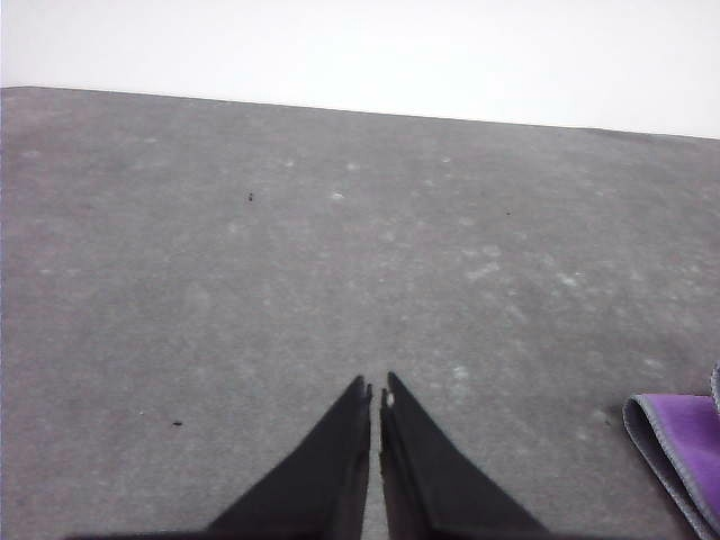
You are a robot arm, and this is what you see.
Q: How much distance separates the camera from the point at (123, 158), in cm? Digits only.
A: 50.0
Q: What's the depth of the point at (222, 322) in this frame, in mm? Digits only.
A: 315
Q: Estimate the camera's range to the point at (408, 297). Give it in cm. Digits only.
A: 35.7
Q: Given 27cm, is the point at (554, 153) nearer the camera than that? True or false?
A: false
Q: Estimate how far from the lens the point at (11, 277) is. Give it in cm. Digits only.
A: 32.8
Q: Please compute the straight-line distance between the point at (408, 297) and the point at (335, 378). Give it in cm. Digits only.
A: 9.6
